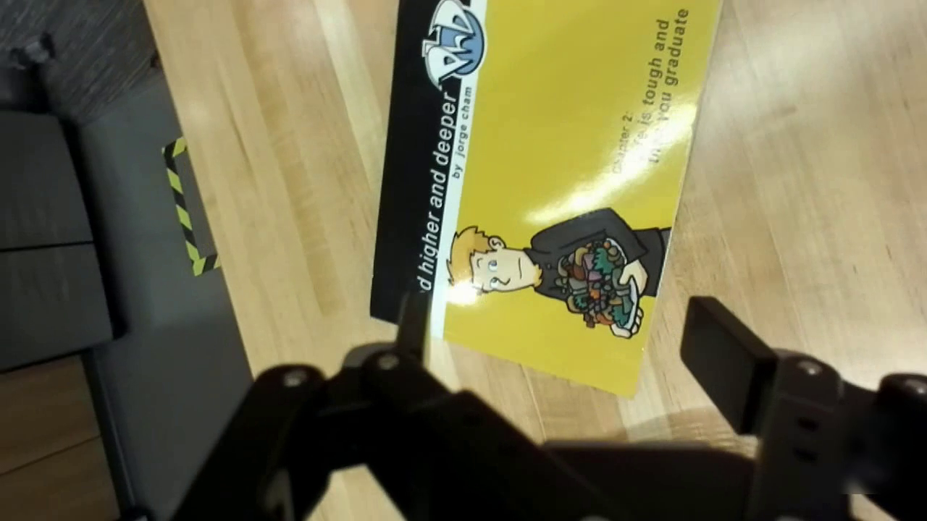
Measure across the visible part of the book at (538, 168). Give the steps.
True span: about 19.0 cm
Opposite edges: (387, 137), (678, 198)
Span in the image = sqrt((678 - 387)^2 + (198 - 137)^2) = 297 px
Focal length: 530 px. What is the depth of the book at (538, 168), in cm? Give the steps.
Distance from the camera = focal length * true span / span in the image = 530 * 19.0 / 297 = 33.9 cm
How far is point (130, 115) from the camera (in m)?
2.008
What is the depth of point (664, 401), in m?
0.320
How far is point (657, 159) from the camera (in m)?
0.292
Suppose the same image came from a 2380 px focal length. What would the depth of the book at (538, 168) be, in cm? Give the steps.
Distance from the camera = focal length * true span / span in the image = 2380 * 19.0 / 297 = 152.3 cm
